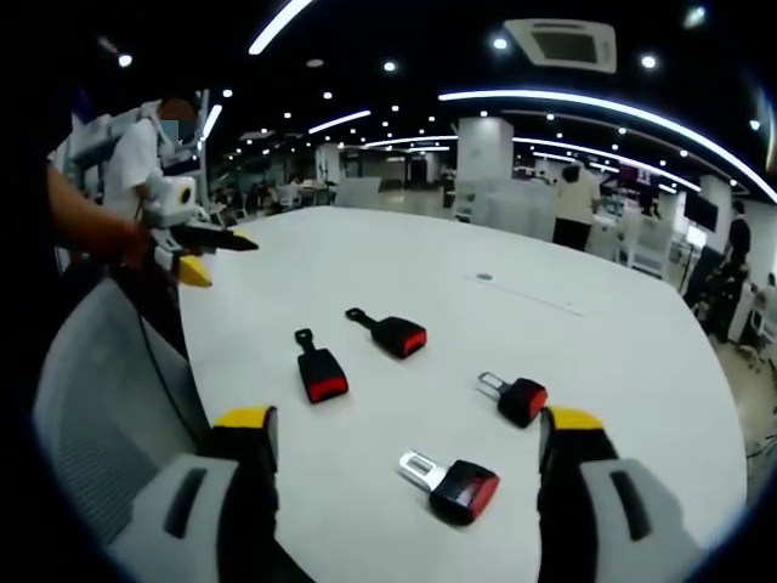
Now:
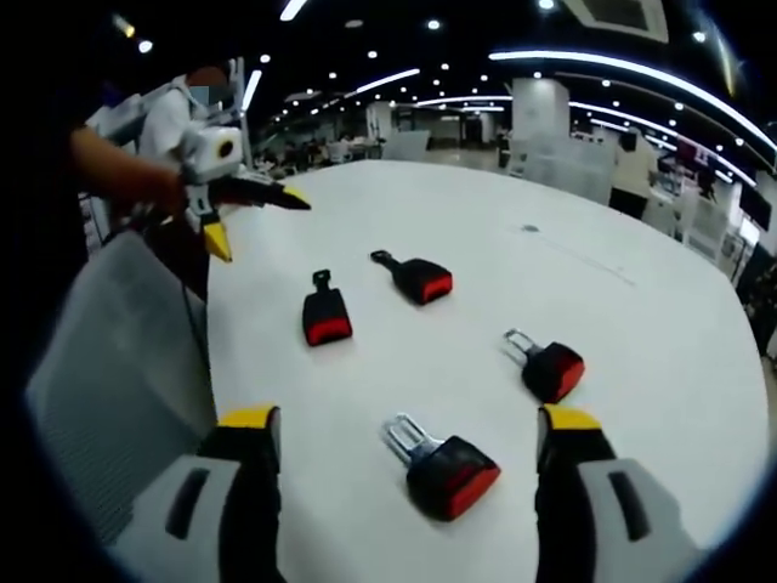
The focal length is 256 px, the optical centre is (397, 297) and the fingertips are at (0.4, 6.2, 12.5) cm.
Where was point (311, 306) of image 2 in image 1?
[306, 367]
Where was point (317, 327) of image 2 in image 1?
[317, 386]
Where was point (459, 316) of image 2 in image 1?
[436, 365]
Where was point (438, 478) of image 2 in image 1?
[454, 492]
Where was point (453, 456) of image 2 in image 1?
[462, 474]
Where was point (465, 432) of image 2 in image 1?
[466, 456]
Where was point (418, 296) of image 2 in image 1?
[399, 351]
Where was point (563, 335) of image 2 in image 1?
[525, 371]
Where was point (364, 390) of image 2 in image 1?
[371, 436]
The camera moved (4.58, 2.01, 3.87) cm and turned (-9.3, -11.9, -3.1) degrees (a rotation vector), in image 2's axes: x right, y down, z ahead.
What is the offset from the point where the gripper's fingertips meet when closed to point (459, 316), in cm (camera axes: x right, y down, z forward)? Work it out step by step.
Match in image 1: (436, 365)
Lens distortion: small
Corrected for the turn = (436, 365) rotated by (9.3, 11.9, 3.1) degrees = (488, 328)
Parallax in x = 488 - 459 = 29 px
Pixels from centre = 488 - 397 = 91 px
Depth = (focal length × move right - pixels from centre × move ahead) / parallax = (256 × 4.58 - 91 × 3.87) / 29 = (1172.48 - 352.17) / 29 = 820.31 / 29 = 28.3 cm
Right of the camera = (x - centre x) × depth / focal length = (459 - 397) × 28.3 / 256 = 6.9 cm
Down from the camera = (y - centre y) × depth / focal length = (316 - 297) × 28.3 / 256 = 2.1 cm
Offset = (right, down, depth) - fingertips = (6.9, 2.1, 28.3) - (0.4, 6.2, 12.5) = (6.5, -4.1, 15.8) cm
Is that point where the fingertips would close? no
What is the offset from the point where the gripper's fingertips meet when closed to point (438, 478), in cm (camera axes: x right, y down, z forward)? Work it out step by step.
Match in image 1: (454, 492)
Lens distortion: too large to triangulate
Estimated depth ≈ 12.4 cm
Right of the camera ≈ 2.4 cm
Down from the camera ≈ 10.8 cm
Offset = (right, down, depth) - fingertips = (2.4, 10.8, 12.4) - (0.4, 6.2, 12.5) = (2.0, 4.6, -0.1) cm
Is that point where the fingertips would close? no
